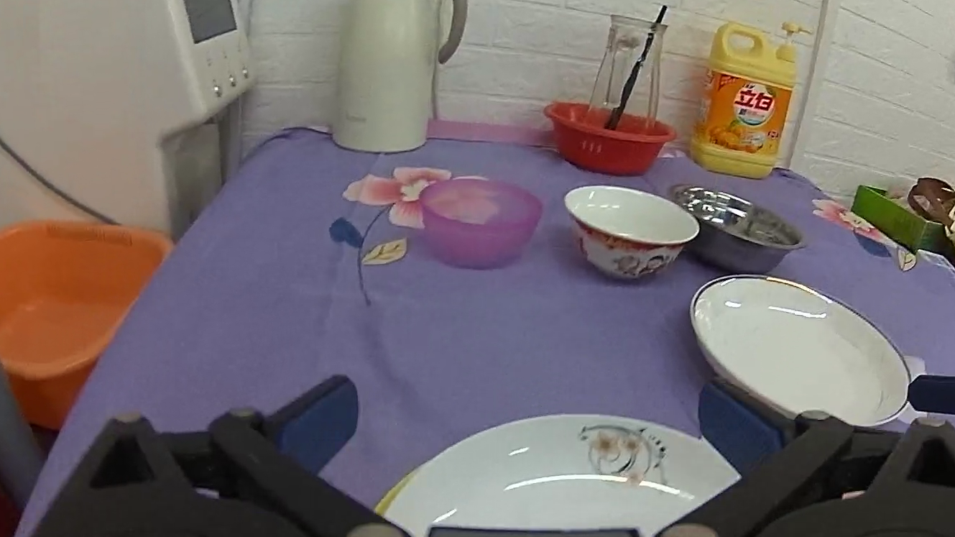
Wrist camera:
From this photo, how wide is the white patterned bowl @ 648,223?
8.6 cm
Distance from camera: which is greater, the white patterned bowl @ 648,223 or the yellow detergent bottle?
The yellow detergent bottle
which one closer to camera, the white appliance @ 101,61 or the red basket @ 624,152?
The white appliance
